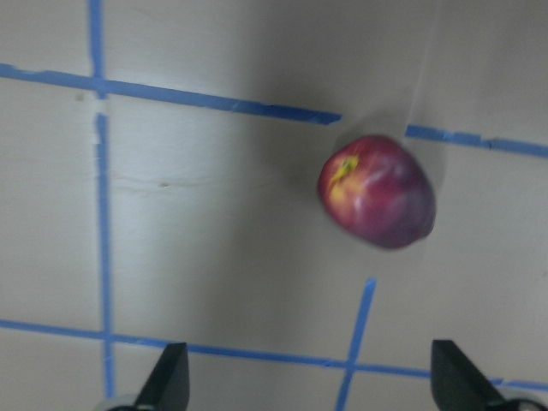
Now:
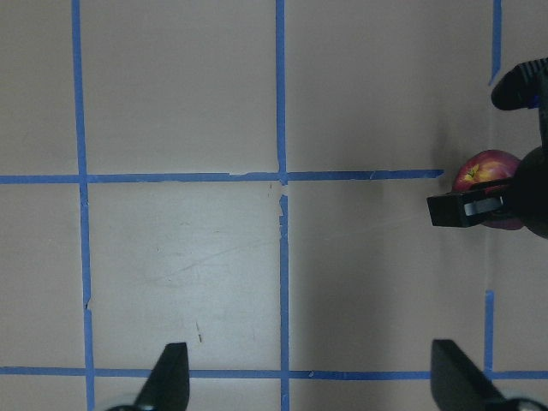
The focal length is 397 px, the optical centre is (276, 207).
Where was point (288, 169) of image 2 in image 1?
[107, 76]
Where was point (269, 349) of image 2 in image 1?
[84, 309]
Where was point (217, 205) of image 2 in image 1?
[0, 115]
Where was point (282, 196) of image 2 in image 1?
[99, 116]
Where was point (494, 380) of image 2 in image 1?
[353, 372]
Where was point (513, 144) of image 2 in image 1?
[451, 90]
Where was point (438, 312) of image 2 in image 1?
[301, 294]
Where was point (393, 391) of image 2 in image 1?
[234, 369]
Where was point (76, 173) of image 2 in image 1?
out of view
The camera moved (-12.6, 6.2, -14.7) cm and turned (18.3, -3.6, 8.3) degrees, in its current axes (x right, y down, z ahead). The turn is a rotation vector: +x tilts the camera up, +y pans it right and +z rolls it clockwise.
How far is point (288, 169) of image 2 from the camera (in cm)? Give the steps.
In image 1: (107, 76)
Lens distortion: small
Without the rotation = (107, 76) rotated by (-18.3, 3.6, -8.3) degrees = (135, 230)
Disparity in x = 135 − 288 = -153 px
Pixels from centre = 135 − 276 = -141 px
Depth = (focal length × move right − pixels from centre × move ahead) ÷ disparity = (397 × (-12.6) − (-141) × (-14.7)) ÷ (-153) = (-5002.2 − 2072.7) ÷ (-153) = -7074.9 ÷ (-153) = 46.2 cm
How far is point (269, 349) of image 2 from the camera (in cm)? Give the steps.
In image 1: (84, 309)
Lens distortion: small
Without the rotation = (84, 309) rotated by (-18.3, 3.6, -8.3) degrees = (115, 486)
Disparity in x = 115 − 269 = -154 px
Pixels from centre = 115 − 276 = -161 px
Depth = (focal length × move right − pixels from centre × move ahead) ÷ disparity = (397 × (-12.6) − (-161) × (-14.7)) ÷ (-154) = (-5002.2 − 2366.7) ÷ (-154) = -7368.9 ÷ (-154) = 47.8 cm
